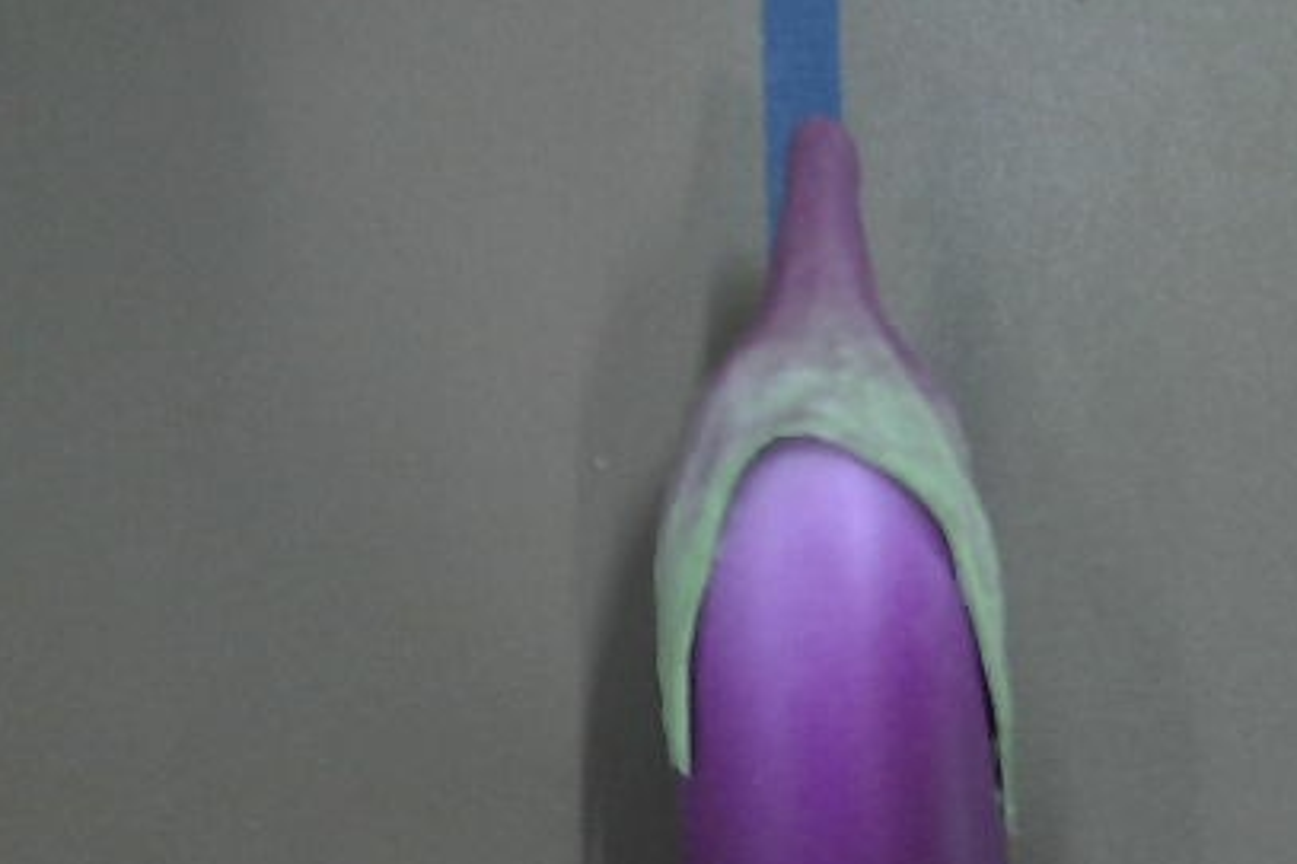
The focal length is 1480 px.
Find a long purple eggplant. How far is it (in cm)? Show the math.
Pixel: (836, 693)
Endpoints: (674, 756), (1005, 742)
Span in pixels = √((1005 - 674)² + (756 - 742)²) = 331 px
True span ≈ 3.7 cm
Depth = focal length × true span / span in pixels = 1480 × 3.7 / 331 = 16.5 cm
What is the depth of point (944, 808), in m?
0.153
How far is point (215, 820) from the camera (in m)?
0.181
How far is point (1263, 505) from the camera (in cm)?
19.1
